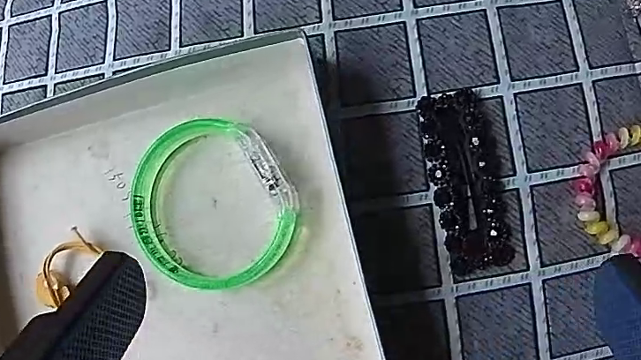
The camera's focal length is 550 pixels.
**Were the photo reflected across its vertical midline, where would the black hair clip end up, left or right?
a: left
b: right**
a

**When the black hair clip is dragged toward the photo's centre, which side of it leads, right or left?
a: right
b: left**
b

